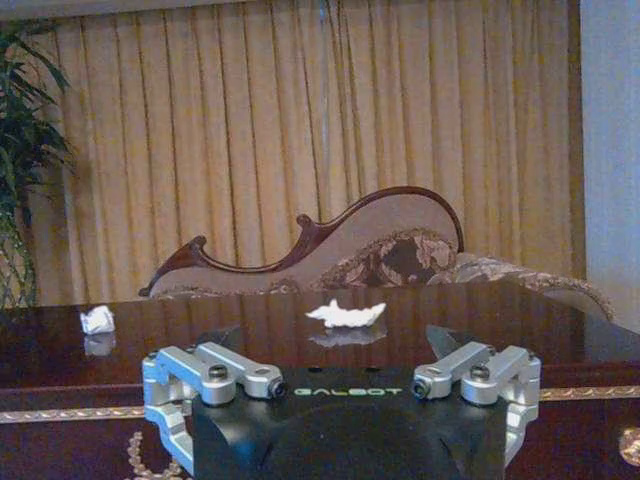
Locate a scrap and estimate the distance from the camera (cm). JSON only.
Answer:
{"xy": [345, 315], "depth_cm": 58.4}

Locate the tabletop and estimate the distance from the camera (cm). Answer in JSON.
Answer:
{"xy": [250, 330], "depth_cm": 60.3}

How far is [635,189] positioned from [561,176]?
0.79 meters

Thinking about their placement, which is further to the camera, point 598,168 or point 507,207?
point 507,207

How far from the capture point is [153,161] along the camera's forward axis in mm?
2554

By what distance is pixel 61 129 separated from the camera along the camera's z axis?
2554mm

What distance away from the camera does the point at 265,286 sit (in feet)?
6.17

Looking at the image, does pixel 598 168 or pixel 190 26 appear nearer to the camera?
pixel 598 168

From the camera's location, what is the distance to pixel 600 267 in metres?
2.00

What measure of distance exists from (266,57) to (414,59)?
94.1 cm

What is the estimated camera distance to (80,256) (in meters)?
2.61

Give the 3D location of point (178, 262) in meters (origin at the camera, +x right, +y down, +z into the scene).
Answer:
(-0.721, 0.105, 2.061)

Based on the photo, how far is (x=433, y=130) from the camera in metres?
2.50

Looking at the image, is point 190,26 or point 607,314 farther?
point 190,26

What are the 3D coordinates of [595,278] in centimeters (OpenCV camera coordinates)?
(147.6, 18.9, 204.1)

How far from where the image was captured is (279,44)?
97.30 inches

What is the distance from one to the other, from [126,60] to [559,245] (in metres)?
3.04

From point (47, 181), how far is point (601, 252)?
3.33 meters

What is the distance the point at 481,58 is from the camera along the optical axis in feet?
8.07
